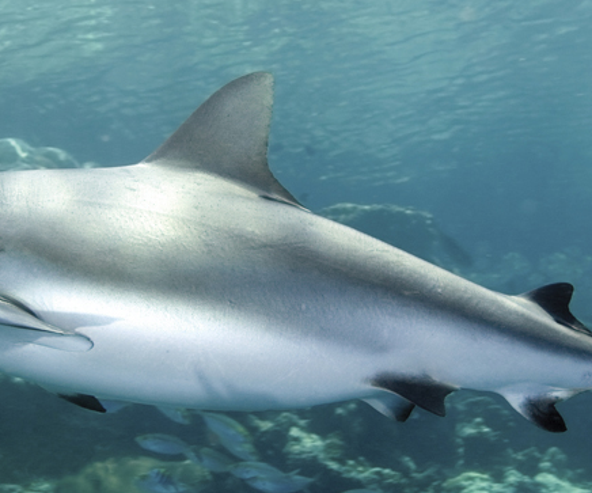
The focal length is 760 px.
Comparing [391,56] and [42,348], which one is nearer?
[42,348]

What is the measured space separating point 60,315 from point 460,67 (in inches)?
1287

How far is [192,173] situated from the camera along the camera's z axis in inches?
114

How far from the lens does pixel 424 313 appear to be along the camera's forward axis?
243 cm

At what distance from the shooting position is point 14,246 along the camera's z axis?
2324 millimetres

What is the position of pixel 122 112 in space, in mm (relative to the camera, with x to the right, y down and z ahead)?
(-8537, -6708, 37074)

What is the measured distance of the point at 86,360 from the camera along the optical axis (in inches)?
93.2

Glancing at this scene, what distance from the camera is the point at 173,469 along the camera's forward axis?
380 inches

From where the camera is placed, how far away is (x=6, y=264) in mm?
2310

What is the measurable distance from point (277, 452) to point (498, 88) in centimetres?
2905

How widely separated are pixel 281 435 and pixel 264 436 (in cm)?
24

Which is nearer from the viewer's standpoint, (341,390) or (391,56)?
(341,390)

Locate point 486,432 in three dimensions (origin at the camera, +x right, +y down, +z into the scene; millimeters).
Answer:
(3232, 3096, 13179)

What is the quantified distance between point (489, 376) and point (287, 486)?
5.98 meters

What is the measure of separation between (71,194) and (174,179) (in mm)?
413

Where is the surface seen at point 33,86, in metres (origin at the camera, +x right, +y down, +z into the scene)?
(-11.49, -7.07, 32.80)

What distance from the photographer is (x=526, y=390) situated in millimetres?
2653

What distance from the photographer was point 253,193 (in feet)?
9.24

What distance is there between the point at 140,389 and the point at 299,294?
0.60m

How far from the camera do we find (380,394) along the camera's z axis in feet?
8.84
